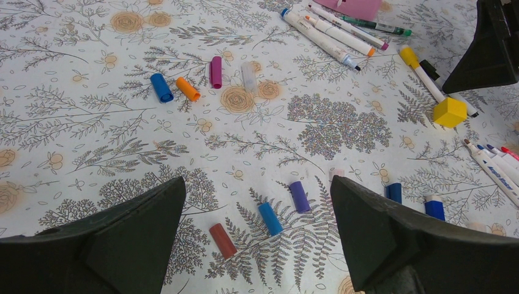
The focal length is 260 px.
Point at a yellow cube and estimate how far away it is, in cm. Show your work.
Pixel: (449, 114)
Opposite edges: (445, 126), (455, 99)
Size in pixels = √((455 − 445)² + (126 − 99)²) = 29 px
Real size ≈ 3.5 cm
Distance = focal length × real size ÷ size in pixels = 260 × 3.5 ÷ 29 = 31.4 cm
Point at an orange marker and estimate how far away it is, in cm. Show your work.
Pixel: (184, 86)
Opposite edges: (177, 79), (197, 99)
Size in pixels = √((197 − 177)² + (99 − 79)²) = 28 px
Real size ≈ 3.3 cm
Distance = focal length × real size ÷ size in pixels = 260 × 3.3 ÷ 28 = 30.6 cm
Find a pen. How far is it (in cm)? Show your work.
Pixel: (325, 27)
Opposite edges: (305, 16), (373, 53)
Size in pixels = √((373 − 305)² + (53 − 16)²) = 77 px
Real size ≈ 11.2 cm
Distance = focal length × real size ÷ size in pixels = 260 × 11.2 ÷ 77 = 37.8 cm
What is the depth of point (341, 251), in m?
0.252
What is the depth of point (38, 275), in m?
0.054
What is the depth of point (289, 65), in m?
0.347
